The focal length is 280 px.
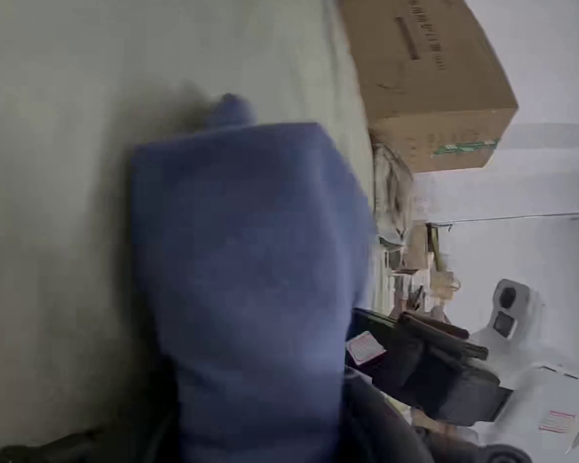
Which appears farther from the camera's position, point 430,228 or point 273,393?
point 430,228

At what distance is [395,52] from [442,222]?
274.8 centimetres

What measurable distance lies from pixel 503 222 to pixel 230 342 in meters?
3.709

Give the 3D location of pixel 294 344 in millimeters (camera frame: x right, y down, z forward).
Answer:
(2, 28, 66)

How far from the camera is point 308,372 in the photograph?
0.216 feet

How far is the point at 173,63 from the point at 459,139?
1022 mm

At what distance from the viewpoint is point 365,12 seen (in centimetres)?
81.4

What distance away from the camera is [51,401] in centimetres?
3.9

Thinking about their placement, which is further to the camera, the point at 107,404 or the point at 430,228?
the point at 430,228

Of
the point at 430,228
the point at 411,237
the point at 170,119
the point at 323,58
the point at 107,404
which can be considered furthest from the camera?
the point at 430,228

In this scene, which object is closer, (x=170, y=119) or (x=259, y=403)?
(x=259, y=403)

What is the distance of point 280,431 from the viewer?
60 mm

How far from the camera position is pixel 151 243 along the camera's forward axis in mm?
66

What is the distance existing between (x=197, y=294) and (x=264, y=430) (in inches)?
1.57

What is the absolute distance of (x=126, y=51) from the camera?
2.56 inches

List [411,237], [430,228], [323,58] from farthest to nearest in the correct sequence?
[430,228] → [411,237] → [323,58]

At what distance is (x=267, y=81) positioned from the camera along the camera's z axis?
15.7 centimetres

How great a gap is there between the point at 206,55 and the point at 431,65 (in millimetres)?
894

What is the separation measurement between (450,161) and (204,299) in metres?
1.226

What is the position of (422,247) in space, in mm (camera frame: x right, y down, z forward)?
(898, 97, 1770)

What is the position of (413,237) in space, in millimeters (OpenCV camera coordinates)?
(812, 32, 1742)

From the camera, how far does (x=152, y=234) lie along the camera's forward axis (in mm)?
66

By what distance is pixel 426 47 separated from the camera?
0.721 meters
